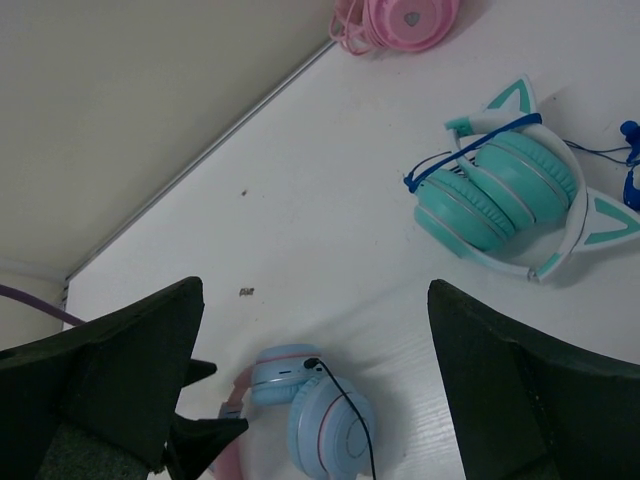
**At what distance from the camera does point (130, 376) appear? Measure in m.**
About 0.096 metres

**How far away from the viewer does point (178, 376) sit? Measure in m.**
About 0.125 metres

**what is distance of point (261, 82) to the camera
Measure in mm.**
About 682 millimetres

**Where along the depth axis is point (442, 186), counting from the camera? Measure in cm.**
About 32.9 centimetres

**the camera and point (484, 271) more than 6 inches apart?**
Yes

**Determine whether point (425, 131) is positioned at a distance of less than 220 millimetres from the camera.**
No

